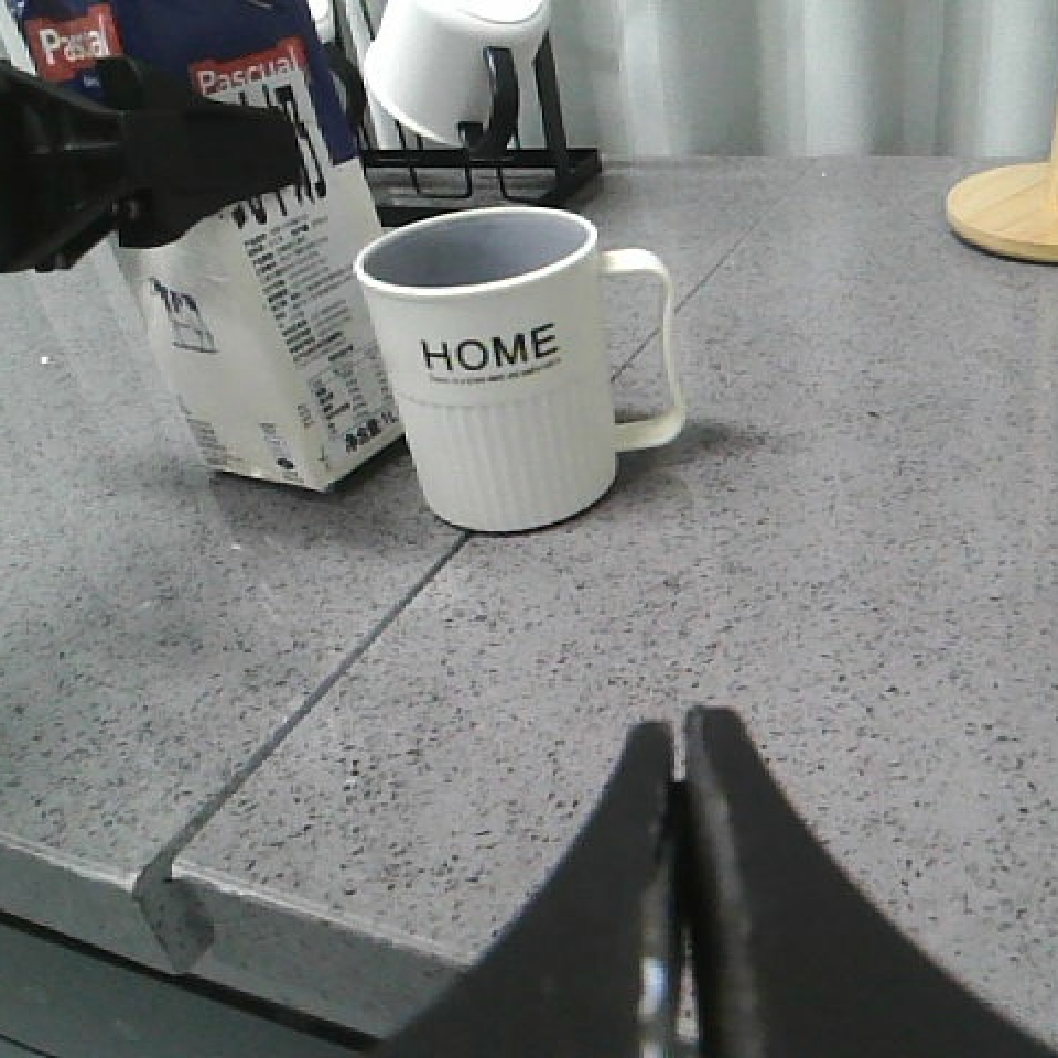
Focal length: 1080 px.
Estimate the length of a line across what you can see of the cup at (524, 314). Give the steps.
Physical size ≈ 11.6 cm
Endpoints: (493, 208), (584, 510)
Apparent size = √((584 - 493)² + (510 - 208)²) = 315 px
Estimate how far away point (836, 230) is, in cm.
63.2
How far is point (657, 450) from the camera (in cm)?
43.6
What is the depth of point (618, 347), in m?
0.522
